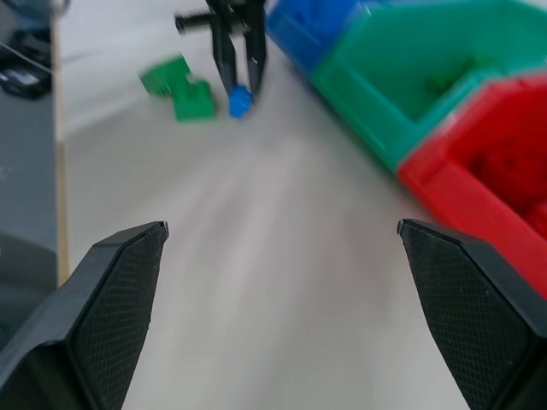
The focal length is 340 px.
Between the point at [466, 237] and the point at [499, 115], which is at greater depth?

the point at [499, 115]

Is the point at [257, 342] more in the foreground than the point at [414, 167]?

yes

Tell me the distance from the camera to the point at [257, 88]. Roughly is fine.

279 millimeters

Given the point at [426, 167] and the point at [333, 73], return the one closer to the camera.

the point at [426, 167]

How far is the point at [257, 342] located from the point at [466, 237]? Roughly is fine.

114 millimeters

Roughly how far is the point at [333, 73] from the point at [257, 88] in the actual scene? Roughly is fine.

63 millimeters

How far is it from the point at [414, 167] over to the point at [426, 167]? Roughly is fine.

7 millimeters

